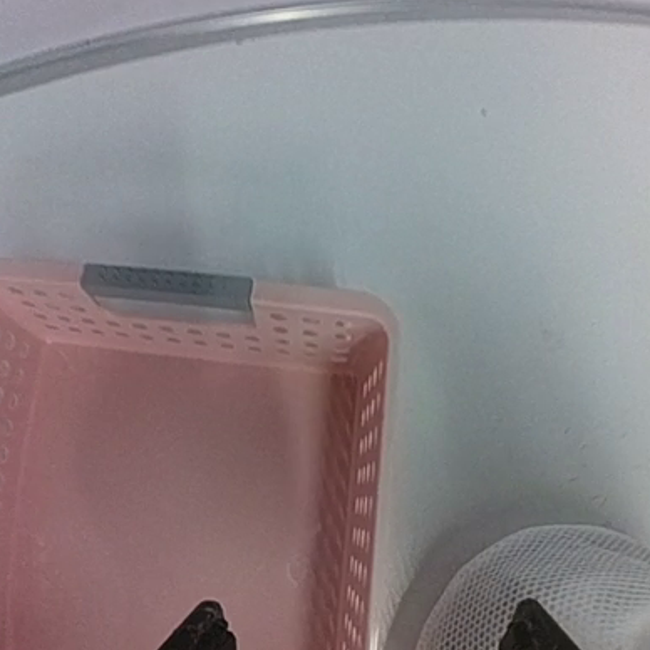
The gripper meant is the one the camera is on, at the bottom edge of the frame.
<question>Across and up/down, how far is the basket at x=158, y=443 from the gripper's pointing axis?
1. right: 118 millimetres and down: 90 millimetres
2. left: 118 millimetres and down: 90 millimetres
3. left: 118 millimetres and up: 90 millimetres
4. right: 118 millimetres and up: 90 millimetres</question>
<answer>2.</answer>
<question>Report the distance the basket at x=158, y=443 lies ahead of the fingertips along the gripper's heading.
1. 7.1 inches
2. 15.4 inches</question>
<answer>1.</answer>
